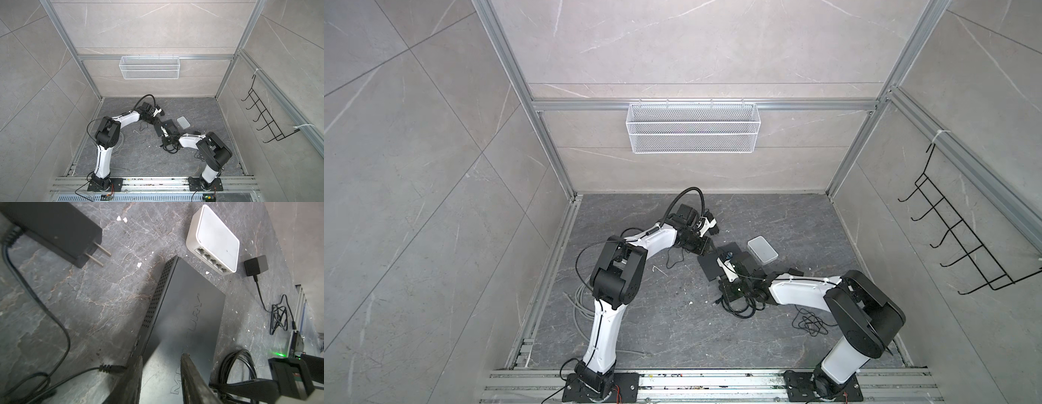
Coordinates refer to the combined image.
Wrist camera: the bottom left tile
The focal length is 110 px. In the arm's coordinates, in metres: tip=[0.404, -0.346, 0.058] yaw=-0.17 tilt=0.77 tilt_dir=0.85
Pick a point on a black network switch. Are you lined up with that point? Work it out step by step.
Black network switch: at (183, 315)
Spot straight below the gripper: (152, 356)
Gap right in the image ≈ 0.040 m
Gap up in the image ≈ 0.037 m
Image right, in the arm's axes = (cos(yaw), sin(yaw)) = (cos(-0.17), sin(-0.17)) = (0.986, -0.169)
Image up, in the arm's axes = (-sin(yaw), cos(yaw)) = (0.169, 0.986)
Move = gap right × image right + gap up × image up = 0.040 × (0.986, -0.169) + 0.037 × (0.169, 0.986) = (0.046, 0.030) m
New position = tip + move = (0.404, -0.346) + (0.046, 0.030) = (0.450, -0.316) m
Distance to move = √(0.046² + 0.030²) = 0.055 m
Lined up (within 0.02 m)? 0.055 ≥ 0.02, so no
